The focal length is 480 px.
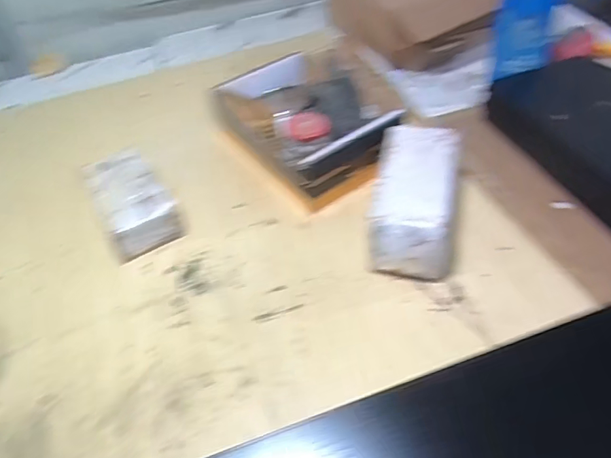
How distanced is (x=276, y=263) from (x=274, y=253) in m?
0.02

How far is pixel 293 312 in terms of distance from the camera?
640mm

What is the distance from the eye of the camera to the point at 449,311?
61.9cm

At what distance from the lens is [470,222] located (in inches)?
28.62

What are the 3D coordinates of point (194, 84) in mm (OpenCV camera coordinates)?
(-270, -352, 1160)

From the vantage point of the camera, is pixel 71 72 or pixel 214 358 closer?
pixel 214 358

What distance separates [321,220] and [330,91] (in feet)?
0.88

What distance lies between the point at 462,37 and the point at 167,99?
26.68 inches

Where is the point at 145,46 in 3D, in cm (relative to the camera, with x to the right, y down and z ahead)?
(-45.0, -51.3, 134.4)

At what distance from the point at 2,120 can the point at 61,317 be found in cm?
60.1

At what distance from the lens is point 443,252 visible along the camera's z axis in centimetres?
61.8

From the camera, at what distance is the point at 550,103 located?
0.86m

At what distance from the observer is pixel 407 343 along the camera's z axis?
57.7cm

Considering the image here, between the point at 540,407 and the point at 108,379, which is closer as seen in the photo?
the point at 540,407

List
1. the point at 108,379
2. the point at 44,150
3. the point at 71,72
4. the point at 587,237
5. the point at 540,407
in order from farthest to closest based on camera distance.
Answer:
the point at 71,72 > the point at 44,150 > the point at 587,237 > the point at 108,379 > the point at 540,407

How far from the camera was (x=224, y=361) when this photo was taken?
0.60 metres

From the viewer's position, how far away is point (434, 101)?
100.6 centimetres

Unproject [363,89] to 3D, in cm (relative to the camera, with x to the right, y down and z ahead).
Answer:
(12.2, -29.4, 100.6)

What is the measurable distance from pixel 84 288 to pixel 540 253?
0.68 m

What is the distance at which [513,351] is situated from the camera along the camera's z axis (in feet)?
1.73

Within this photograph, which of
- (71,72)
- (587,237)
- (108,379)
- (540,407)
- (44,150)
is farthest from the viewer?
(71,72)

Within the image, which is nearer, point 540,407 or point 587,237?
point 540,407

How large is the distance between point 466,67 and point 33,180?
0.97m
